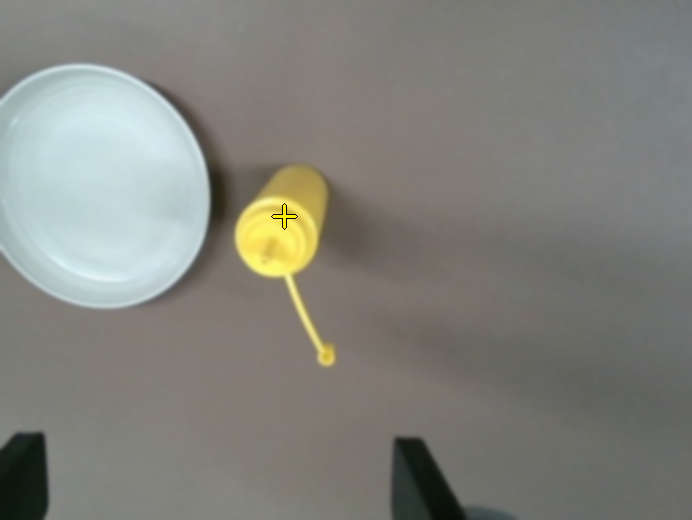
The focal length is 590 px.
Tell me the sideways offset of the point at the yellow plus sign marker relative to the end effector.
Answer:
Right: 2.4 centimetres.
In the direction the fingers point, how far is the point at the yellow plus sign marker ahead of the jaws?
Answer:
Approx. 17.3 centimetres.
